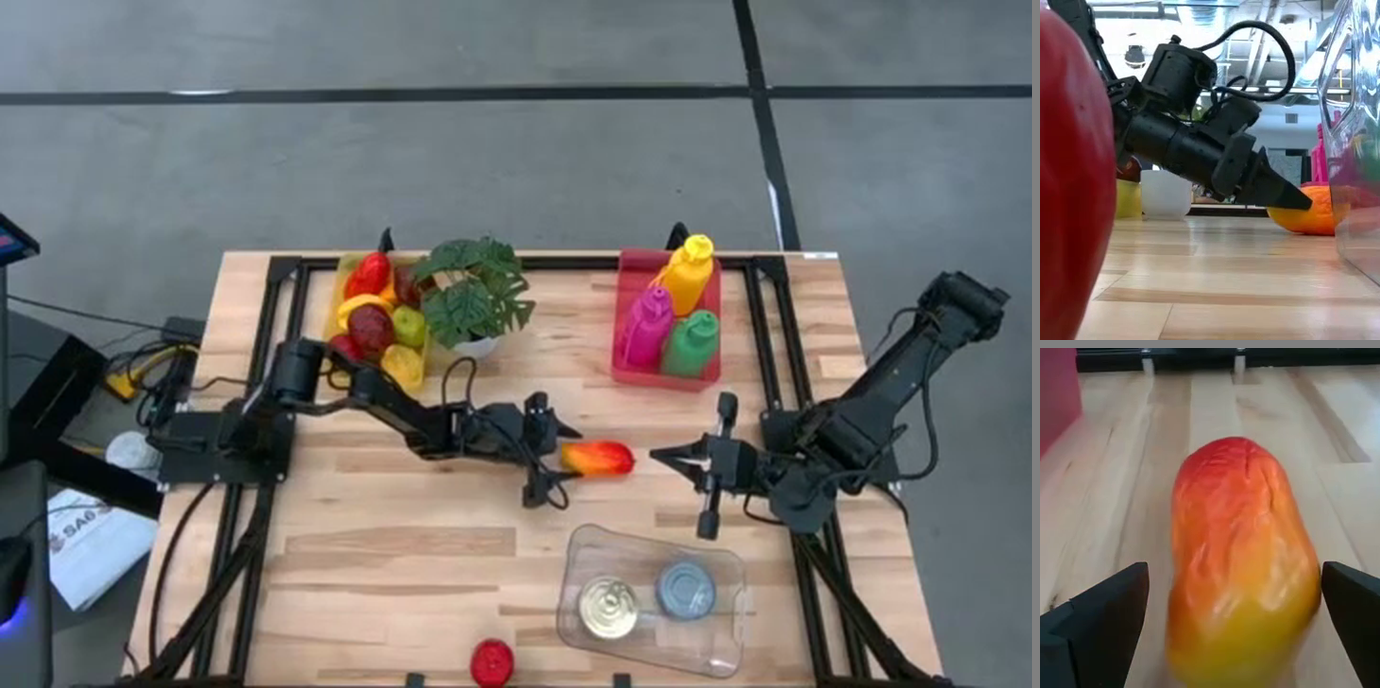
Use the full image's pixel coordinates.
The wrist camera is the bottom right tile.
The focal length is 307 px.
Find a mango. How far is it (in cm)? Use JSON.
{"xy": [1240, 558], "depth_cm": 9.3}
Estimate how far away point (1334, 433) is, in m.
0.249
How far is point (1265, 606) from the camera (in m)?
0.088
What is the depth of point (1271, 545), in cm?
9.7
